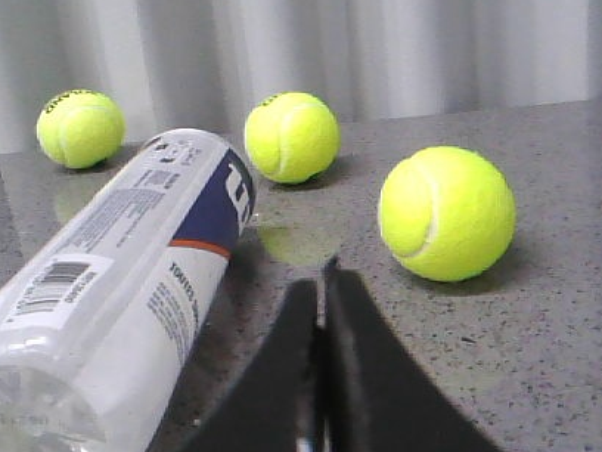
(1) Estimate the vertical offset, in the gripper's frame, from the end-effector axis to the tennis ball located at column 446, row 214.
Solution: down: 8.4 centimeters
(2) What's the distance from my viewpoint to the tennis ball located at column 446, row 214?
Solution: 33.7 centimeters
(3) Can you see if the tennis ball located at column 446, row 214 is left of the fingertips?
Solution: no
